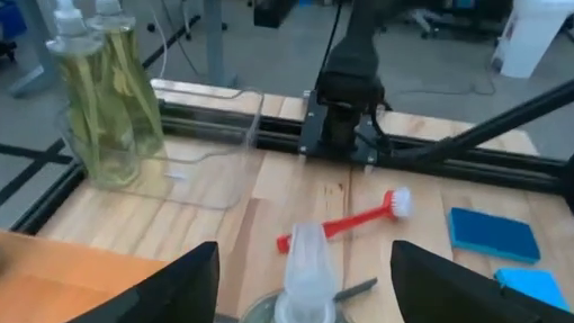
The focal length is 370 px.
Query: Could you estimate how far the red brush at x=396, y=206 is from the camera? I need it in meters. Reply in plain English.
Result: Relative to the camera, the red brush at x=396, y=206 sits at a depth of 0.489 meters.
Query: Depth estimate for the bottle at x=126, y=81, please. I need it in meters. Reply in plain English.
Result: The bottle at x=126, y=81 has a depth from the camera of 0.483 meters.
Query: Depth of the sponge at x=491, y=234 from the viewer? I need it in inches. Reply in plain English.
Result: From the viewpoint of this photo, the sponge at x=491, y=234 is 19.0 inches away.
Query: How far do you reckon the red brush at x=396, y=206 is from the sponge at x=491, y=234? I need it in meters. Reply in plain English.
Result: The sponge at x=491, y=234 lies at a distance from the red brush at x=396, y=206 of about 0.131 meters.
